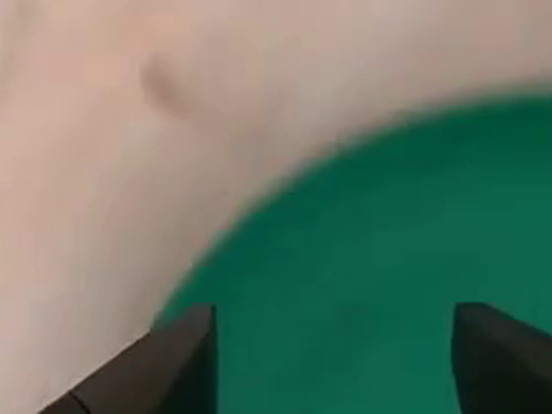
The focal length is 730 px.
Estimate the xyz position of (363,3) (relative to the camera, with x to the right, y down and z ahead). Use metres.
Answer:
(0.025, -0.059, 0.212)

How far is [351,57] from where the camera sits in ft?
0.698

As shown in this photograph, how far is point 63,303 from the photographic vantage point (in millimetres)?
205

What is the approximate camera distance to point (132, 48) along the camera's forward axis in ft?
0.660

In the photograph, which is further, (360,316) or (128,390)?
(360,316)

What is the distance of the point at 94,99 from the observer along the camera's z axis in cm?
20.1

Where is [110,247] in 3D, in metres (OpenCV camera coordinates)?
(-0.047, 0.012, 0.206)

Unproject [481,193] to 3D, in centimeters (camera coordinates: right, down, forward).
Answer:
(6.2, -0.4, 21.8)

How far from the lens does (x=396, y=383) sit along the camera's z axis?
0.220 metres

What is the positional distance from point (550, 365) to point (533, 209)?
150mm

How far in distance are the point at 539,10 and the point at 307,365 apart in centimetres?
12.9

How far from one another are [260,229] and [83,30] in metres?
0.074

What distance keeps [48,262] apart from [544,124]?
0.499ft

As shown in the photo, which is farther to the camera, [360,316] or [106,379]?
[360,316]

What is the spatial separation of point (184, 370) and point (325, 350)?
0.454ft

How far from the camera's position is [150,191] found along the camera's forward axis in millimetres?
206

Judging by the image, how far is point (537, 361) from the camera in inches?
3.17

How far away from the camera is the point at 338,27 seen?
0.211 m

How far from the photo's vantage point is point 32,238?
0.201m

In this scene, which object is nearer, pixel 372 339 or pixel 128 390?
pixel 128 390
